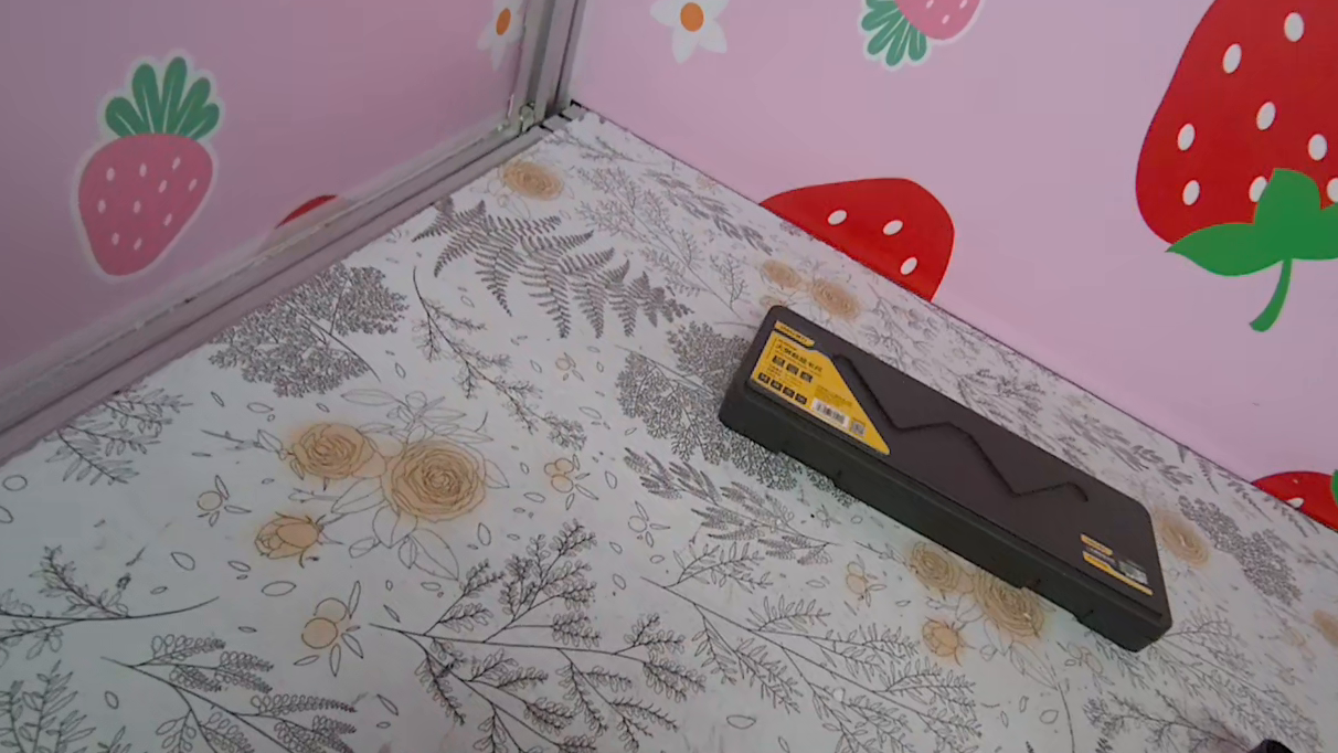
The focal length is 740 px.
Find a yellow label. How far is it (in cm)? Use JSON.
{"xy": [792, 372], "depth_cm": 39.6}
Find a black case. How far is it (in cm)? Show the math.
Position in the image: (968, 483)
Edges: (744, 358), (1166, 594)
Size in the image = √((1166 − 744)² + (594 − 358)²) = 484 px
True size ≈ 24.6 cm
Depth = focal length × true size ÷ size in the image = 740 × 24.6 ÷ 484 = 37.6 cm
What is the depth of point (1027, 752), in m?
0.317
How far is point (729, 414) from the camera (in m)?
0.384
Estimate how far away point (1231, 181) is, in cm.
49.9
